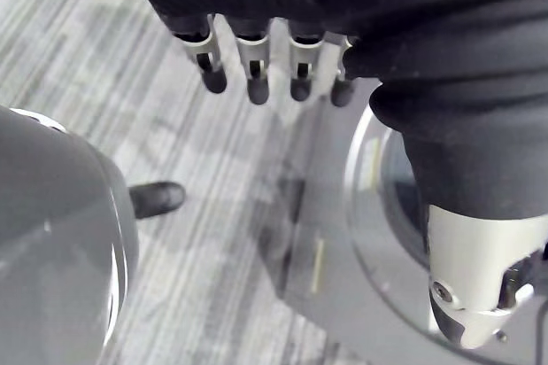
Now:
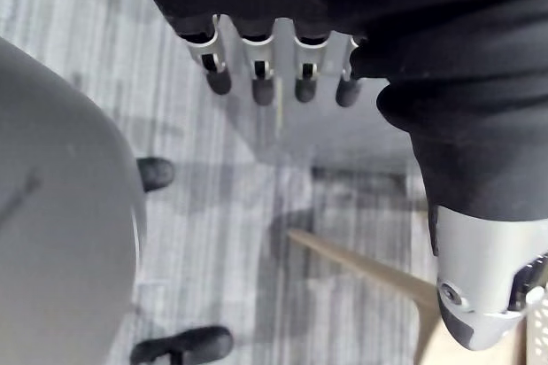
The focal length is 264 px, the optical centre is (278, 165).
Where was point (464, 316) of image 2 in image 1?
on the gripper
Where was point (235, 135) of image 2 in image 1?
[263, 269]
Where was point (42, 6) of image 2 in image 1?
[115, 130]
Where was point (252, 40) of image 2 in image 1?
on the gripper
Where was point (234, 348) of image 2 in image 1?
out of view
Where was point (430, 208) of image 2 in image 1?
on the gripper
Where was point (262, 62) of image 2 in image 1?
on the gripper
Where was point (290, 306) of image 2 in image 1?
out of view
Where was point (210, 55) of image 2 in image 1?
on the gripper
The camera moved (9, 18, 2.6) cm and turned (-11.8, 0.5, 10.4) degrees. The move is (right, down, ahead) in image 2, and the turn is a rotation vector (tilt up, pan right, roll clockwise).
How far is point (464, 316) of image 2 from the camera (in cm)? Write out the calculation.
Same point in image 1: it moves with the camera, so can't triangulate
Depth ~ 9.2 cm
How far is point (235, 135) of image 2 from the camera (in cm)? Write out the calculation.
Same point in image 1: (263, 269)
Lens distortion: small
Without the rotation = (263, 269) rotated by (11.8, -0.5, -10.4) degrees = (275, 212)
Shift in y = 212 - 135 = 77 px
Pixels from centre = 212 - 165 = 47 px
Depth = (focal length * move down - pixels from centre * move ahead) / shift = (264 * 18 - 47 * 2.6) / 77 = (4752 - 122.2) / 77 = 4629.8 / 77 = 60.1 cm
